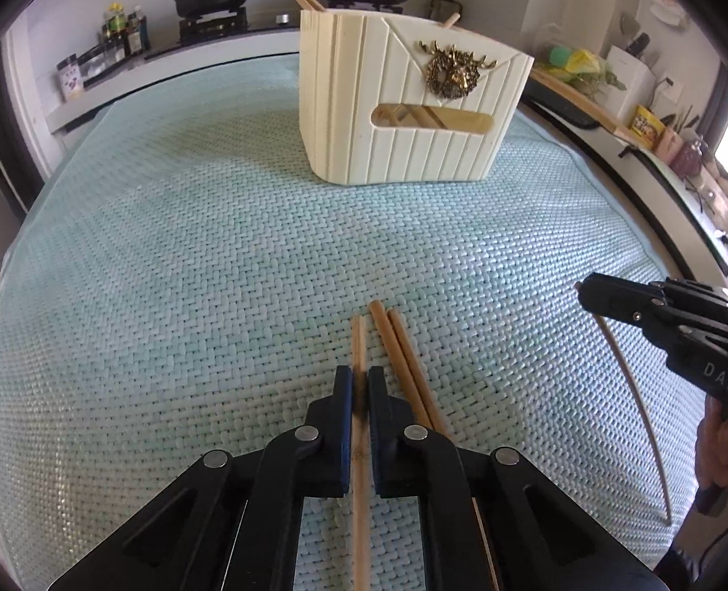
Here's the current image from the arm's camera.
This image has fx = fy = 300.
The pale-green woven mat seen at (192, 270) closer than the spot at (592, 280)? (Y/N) N.
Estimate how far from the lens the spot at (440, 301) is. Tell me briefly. The spot at (440, 301) is at a depth of 15.8 cm.
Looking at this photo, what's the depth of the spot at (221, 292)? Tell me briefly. From the lens, the spot at (221, 292) is about 14.7 cm away.
